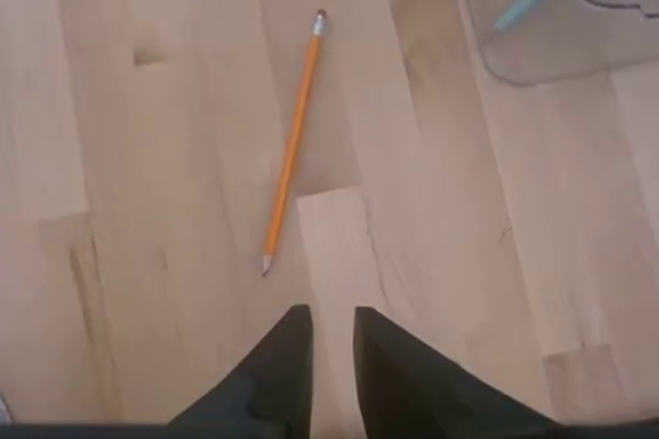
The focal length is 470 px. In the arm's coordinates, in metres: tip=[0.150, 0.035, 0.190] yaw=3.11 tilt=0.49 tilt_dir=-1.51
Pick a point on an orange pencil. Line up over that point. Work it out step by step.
Orange pencil: at (289, 160)
Spot straight below the gripper: (324, 323)
Error right in the picture ≈ -0.022 m
Error up in the picture ≈ 0.109 m
Picture right, in the arm's axes = (cos(yaw), sin(yaw)) = (cos(3.11), sin(3.11)) = (-1.000, 0.032)
Picture up, in the arm's axes = (-sin(yaw), cos(yaw)) = (-0.032, -1.000)
Move = error right · picture right + error up · picture up = -0.022 · (-1.000, 0.032) + 0.109 · (-0.032, -1.000) = (0.019, -0.110) m
New position = tip + move = (0.150, 0.035) + (0.019, -0.110) = (0.169, -0.075) m
Distance to move = √(0.019² + (-0.110)²) = 0.112 m
Already lined up (within 0.02 m)? 0.112 ≥ 0.02, so no
